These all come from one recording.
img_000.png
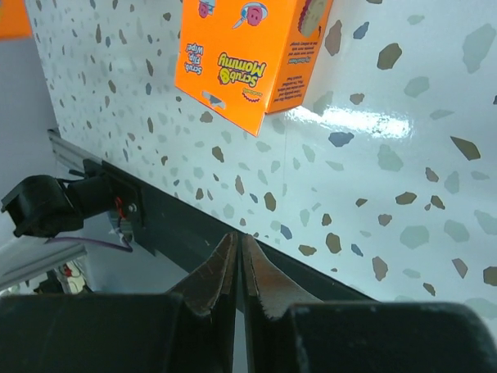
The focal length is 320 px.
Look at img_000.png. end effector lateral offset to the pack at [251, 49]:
0.3 inches right
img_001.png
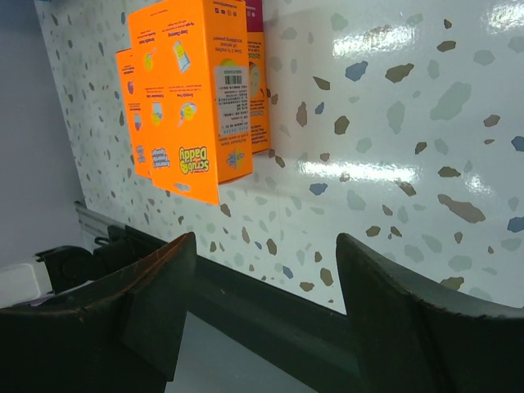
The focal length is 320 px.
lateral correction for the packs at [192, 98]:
2.2 inches left
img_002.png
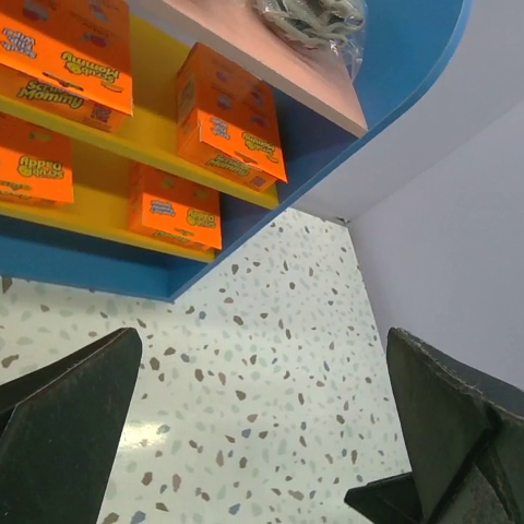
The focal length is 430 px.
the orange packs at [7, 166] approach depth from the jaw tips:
9.5 inches
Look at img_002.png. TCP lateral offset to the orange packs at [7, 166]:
9.5 inches left
